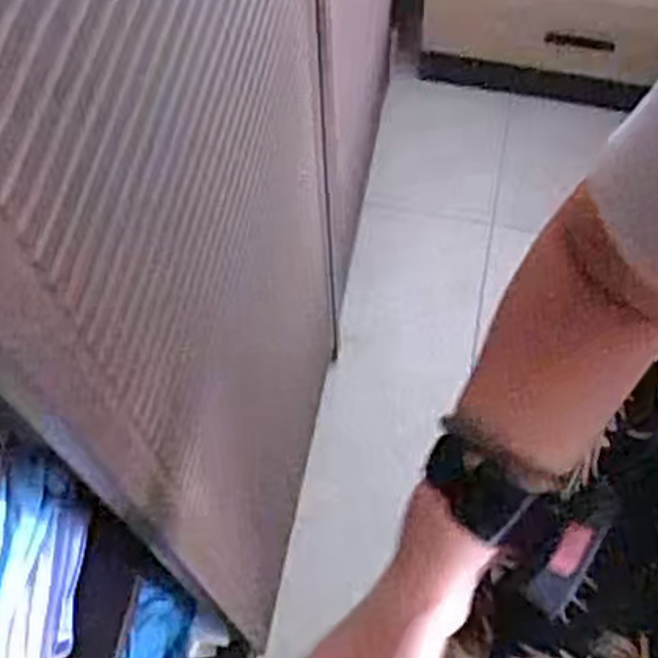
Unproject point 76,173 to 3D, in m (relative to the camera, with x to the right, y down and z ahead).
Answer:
(-0.217, -0.136, 0.863)

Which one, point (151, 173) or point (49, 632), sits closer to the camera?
point (49, 632)

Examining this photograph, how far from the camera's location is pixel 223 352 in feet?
4.044

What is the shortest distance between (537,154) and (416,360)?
41.7 cm

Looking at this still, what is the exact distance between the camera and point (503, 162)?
165.4 centimetres

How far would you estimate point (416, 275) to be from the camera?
1614 mm

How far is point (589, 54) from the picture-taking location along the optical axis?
1556mm

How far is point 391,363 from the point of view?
1641mm

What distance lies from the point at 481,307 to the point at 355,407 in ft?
0.896

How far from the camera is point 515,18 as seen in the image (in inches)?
58.51

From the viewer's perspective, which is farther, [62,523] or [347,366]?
[347,366]

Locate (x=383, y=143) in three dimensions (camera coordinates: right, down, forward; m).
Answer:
(0.097, -0.327, 1.690)

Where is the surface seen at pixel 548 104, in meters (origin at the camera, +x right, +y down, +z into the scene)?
(0.392, -0.402, 1.681)

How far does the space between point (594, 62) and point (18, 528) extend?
1.199 meters

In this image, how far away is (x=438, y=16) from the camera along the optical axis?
1476 mm

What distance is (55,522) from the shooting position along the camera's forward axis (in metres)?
0.812

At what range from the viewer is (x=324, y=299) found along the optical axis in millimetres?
1351

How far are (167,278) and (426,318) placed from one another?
1.909ft

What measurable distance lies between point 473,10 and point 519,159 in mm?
296

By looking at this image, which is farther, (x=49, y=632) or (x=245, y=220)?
(x=245, y=220)

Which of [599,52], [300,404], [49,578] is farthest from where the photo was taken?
[599,52]

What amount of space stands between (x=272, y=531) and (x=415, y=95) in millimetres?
860

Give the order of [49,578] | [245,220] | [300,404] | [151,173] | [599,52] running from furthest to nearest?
[599,52]
[300,404]
[245,220]
[151,173]
[49,578]
